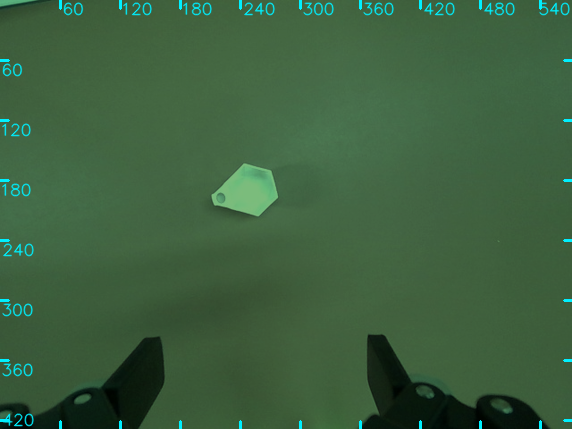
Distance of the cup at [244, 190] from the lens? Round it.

Around 58 cm

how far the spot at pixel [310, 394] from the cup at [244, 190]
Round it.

Around 43 cm

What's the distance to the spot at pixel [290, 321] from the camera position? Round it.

Around 68 cm

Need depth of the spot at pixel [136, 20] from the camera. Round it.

Around 62 cm

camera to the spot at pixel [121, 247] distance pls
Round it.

Around 67 cm

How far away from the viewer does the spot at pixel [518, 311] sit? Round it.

Around 67 cm

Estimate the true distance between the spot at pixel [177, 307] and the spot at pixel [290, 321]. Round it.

Around 22 cm

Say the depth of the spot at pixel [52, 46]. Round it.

Around 63 cm

